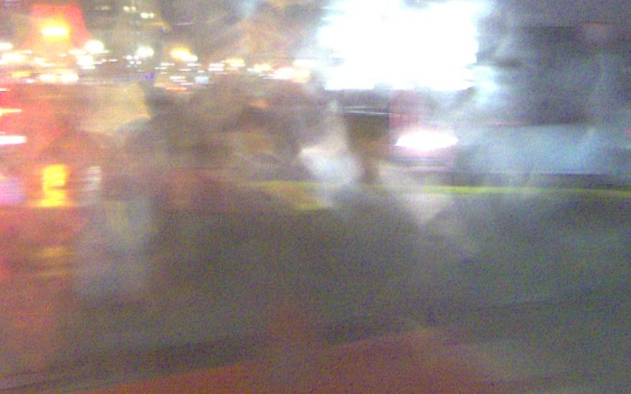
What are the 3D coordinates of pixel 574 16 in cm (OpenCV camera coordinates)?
(595, -409, 1960)

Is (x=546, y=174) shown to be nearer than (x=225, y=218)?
No

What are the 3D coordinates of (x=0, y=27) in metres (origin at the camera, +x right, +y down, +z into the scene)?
(-21.17, -10.84, 50.89)

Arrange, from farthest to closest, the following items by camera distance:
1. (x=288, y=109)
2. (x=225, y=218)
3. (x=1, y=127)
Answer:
(x=288, y=109) → (x=1, y=127) → (x=225, y=218)

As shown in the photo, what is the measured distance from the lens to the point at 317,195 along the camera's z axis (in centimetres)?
975

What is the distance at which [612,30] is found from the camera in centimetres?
1946

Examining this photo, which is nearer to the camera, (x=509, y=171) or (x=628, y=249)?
(x=628, y=249)

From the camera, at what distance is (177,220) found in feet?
25.7

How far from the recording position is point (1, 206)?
26.5 feet

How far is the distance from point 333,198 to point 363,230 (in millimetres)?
1959

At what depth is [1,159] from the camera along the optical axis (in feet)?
41.8

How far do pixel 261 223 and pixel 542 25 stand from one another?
14097 mm

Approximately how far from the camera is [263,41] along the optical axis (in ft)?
58.1

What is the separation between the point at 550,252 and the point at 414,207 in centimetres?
209

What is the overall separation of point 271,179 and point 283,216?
131 inches

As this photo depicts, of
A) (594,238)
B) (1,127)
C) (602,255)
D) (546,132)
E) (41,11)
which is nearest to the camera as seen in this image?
(602,255)

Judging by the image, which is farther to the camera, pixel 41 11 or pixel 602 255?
pixel 41 11

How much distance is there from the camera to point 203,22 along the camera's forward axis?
62.7 feet

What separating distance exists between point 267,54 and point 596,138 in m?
7.06

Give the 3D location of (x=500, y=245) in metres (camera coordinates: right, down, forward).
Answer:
(1.53, 0.37, 7.23)

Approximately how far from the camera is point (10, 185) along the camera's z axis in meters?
9.42

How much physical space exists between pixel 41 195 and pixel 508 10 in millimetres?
14032

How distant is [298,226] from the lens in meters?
7.83
